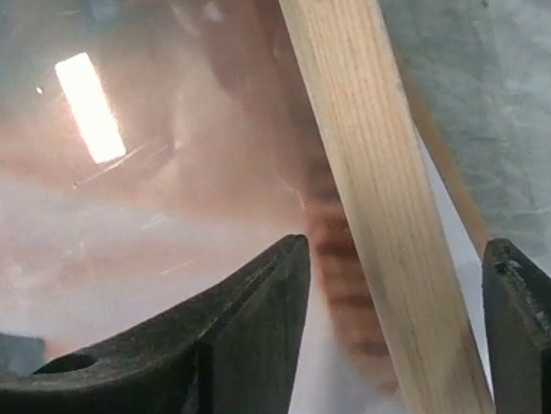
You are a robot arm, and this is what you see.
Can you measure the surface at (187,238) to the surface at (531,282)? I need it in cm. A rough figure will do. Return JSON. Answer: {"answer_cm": 9}
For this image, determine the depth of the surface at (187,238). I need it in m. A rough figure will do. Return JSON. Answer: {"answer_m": 0.17}
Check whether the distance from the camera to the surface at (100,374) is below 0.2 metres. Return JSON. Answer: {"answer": true}
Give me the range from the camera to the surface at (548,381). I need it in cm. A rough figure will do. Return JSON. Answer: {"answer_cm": 7}
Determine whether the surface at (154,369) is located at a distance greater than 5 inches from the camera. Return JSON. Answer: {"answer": false}
